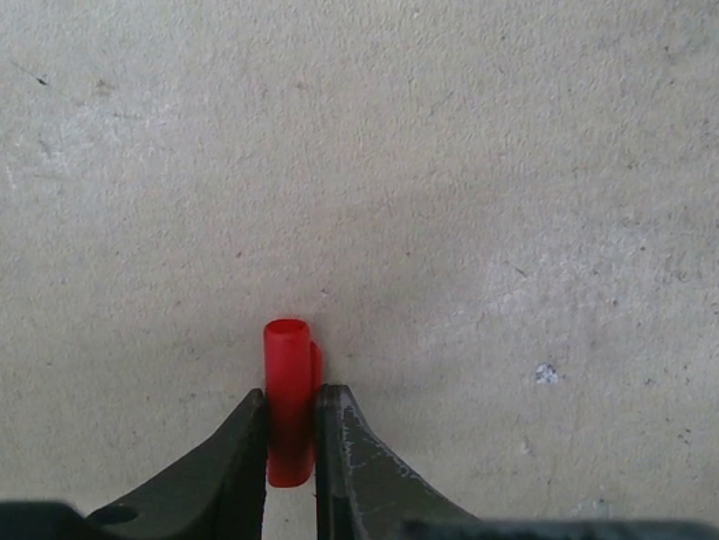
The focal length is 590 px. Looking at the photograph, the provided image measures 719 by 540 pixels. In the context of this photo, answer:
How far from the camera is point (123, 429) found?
15.0 centimetres

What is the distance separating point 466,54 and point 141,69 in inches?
2.79

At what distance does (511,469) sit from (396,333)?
51 mm

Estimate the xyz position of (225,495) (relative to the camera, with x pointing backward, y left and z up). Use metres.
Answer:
(-0.081, 0.019, -0.032)

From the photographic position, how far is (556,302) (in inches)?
5.74

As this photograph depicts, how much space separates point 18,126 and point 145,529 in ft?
0.401

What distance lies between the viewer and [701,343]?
5.92 inches

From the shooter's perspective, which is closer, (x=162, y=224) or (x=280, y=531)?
(x=162, y=224)

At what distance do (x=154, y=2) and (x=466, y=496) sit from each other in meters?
0.144

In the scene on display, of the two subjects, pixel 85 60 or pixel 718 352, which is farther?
pixel 718 352

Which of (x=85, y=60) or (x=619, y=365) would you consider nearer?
(x=85, y=60)

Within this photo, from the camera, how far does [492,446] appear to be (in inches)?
6.12

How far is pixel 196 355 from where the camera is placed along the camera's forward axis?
146 mm

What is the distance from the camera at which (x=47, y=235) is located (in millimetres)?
137

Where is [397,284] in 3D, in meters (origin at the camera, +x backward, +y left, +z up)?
(-0.143, -0.009, -0.004)

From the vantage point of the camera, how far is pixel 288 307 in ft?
0.471

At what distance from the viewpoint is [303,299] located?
143mm

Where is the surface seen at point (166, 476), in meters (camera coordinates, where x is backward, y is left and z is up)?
(-0.087, 0.029, -0.031)

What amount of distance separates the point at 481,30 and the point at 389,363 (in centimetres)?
7.9

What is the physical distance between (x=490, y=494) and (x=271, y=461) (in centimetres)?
6.1

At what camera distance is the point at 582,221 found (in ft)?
0.463
